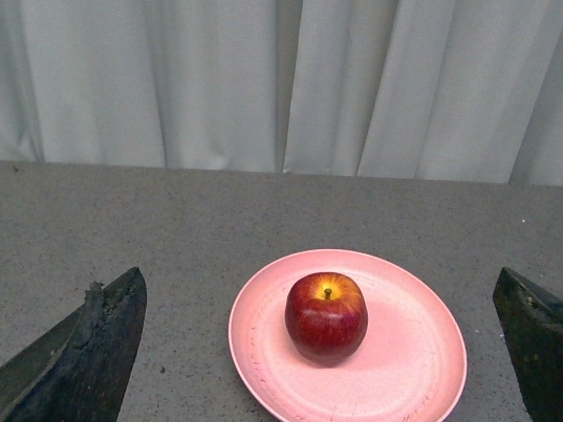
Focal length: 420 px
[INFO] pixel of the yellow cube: not visible
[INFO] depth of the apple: 37 centimetres
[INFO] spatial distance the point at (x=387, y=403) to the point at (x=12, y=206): 56 centimetres
